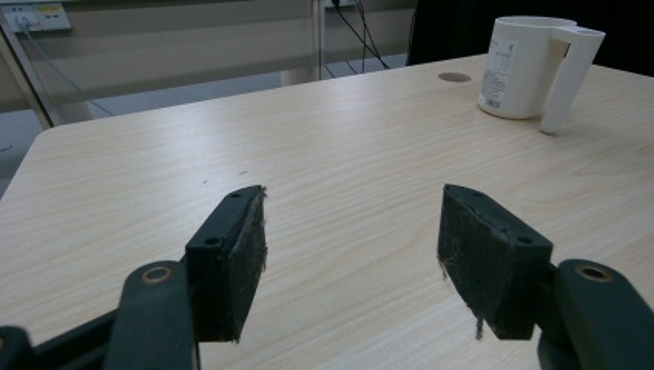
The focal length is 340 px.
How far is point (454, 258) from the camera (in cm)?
9.4
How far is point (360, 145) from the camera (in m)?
0.332
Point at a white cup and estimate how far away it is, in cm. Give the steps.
Pixel: (542, 47)
Opposite edges: (489, 52), (579, 84)
Apparent size = √((579 − 489)² + (84 − 52)²) = 96 px
True size ≈ 9.3 cm
Depth = focal length × true size / apparent size = 340 × 9.3 / 96 = 32.9 cm
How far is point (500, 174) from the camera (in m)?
0.286
